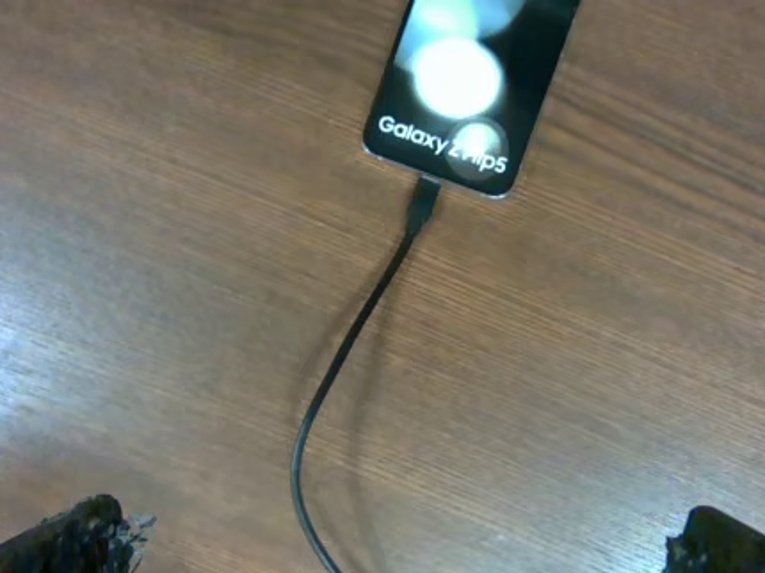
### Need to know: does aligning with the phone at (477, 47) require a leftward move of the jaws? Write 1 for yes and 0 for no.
0

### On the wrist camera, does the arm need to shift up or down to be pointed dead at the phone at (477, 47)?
up

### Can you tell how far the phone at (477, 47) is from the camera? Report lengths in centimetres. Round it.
around 26 cm

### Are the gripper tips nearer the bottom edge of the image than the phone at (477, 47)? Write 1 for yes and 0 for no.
1

